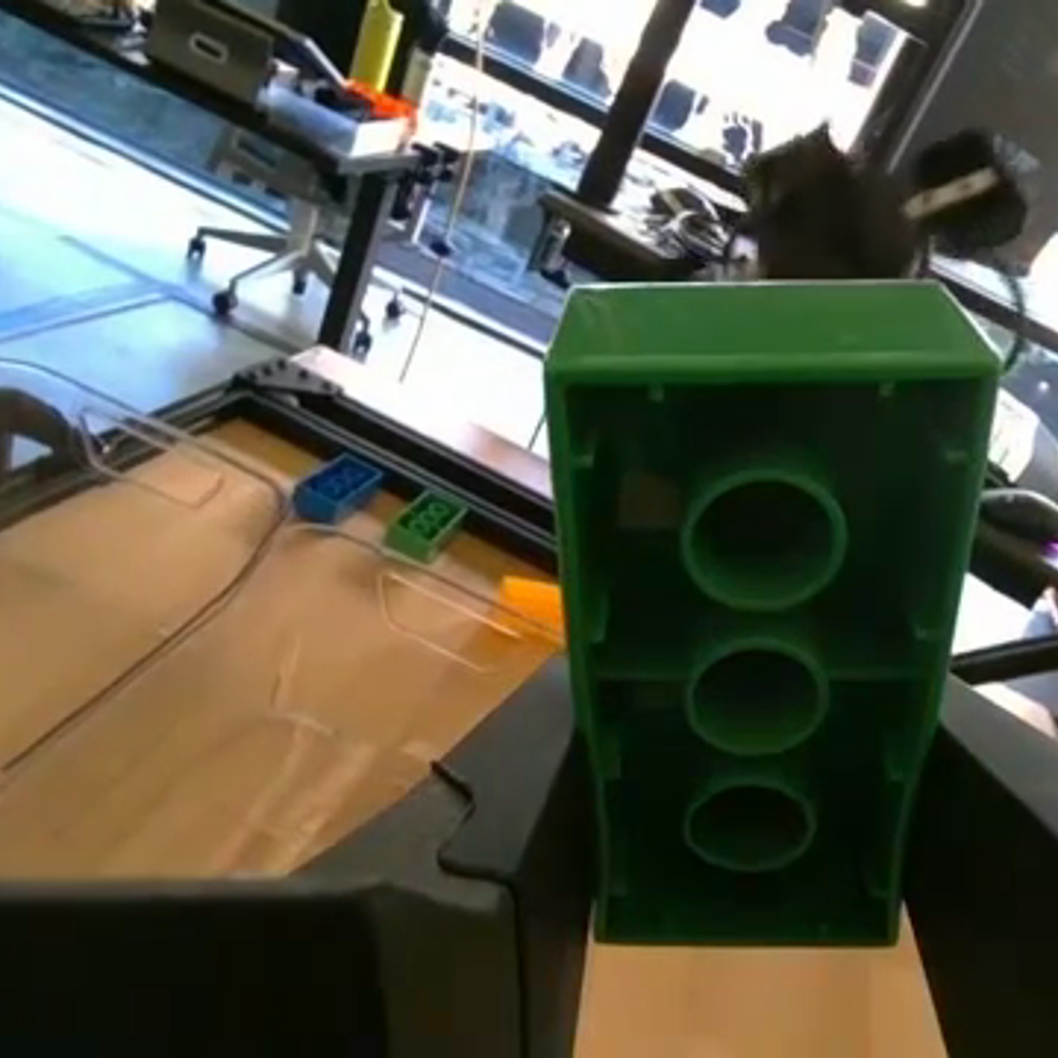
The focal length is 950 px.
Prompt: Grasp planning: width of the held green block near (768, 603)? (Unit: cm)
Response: roughly 3.2 cm

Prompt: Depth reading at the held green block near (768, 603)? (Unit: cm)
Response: About 7.5 cm from the camera.

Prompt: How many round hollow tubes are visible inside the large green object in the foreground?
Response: Three tubes.

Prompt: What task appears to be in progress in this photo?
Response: A gripper appears to be picking up and moving toy building blocks at a table.

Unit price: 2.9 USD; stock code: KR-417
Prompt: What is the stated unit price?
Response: The stated unit price is 2.9 USD.

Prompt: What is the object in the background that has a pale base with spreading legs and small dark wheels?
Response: It is an office chair.

